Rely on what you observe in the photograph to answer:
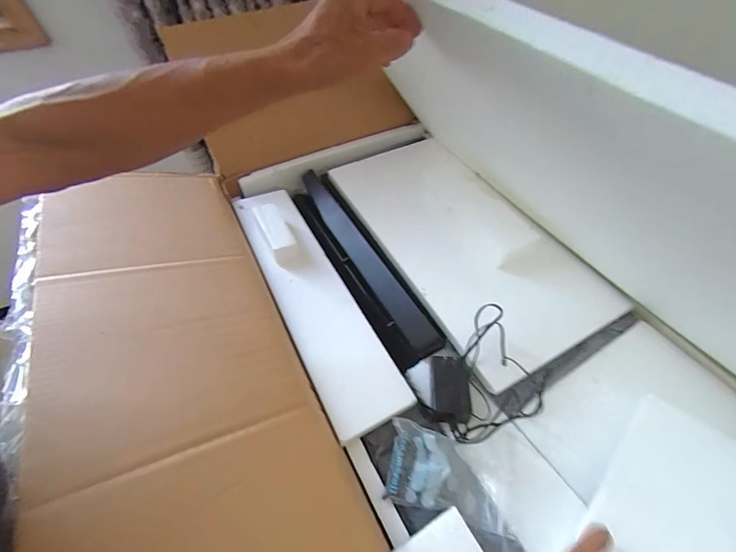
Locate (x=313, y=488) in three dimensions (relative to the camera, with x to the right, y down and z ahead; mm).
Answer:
(-57, 224, 359)

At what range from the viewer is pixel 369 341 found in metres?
0.48

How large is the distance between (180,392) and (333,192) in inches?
18.63

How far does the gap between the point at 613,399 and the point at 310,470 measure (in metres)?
0.39

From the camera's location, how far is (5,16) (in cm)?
93.6

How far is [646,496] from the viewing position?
0.37 metres

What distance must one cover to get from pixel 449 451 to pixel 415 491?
0.200 feet

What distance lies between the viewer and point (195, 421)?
1.110 ft

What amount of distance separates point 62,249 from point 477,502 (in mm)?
603

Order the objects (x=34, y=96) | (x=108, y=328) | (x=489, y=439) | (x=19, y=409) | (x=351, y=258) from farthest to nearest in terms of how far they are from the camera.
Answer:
(x=351, y=258)
(x=489, y=439)
(x=108, y=328)
(x=19, y=409)
(x=34, y=96)

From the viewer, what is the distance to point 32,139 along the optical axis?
264mm

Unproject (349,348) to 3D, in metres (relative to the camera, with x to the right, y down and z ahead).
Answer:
(-0.026, 0.101, 0.476)

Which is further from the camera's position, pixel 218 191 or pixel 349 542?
pixel 218 191

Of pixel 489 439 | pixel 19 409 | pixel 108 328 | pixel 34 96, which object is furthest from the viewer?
pixel 489 439

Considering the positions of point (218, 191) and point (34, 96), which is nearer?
point (34, 96)

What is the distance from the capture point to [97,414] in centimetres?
31.9

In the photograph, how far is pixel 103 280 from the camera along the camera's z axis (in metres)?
0.42

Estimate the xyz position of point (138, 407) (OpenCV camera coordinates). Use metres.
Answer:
(-0.224, 0.129, 0.334)

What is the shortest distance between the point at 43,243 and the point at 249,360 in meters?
0.32

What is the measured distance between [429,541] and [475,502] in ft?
0.24

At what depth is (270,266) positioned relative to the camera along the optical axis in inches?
22.21

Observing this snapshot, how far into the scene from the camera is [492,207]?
2.005 feet

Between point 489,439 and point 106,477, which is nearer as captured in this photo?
point 106,477
